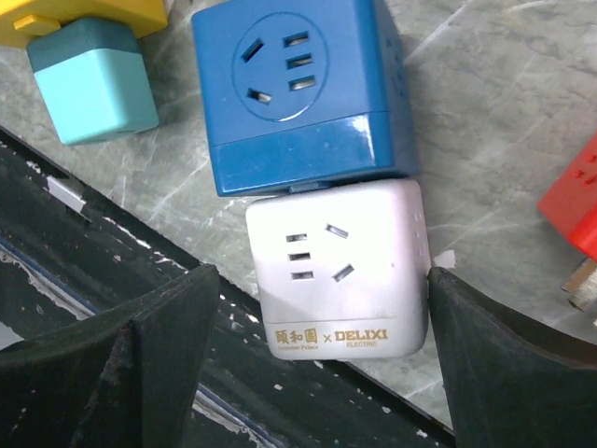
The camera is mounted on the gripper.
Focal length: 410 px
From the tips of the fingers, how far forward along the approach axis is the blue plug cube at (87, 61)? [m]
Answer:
around 0.072 meters
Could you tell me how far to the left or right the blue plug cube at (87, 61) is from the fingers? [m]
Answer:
left: 0.096 meters
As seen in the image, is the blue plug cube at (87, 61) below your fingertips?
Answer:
no
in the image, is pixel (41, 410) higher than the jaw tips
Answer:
no
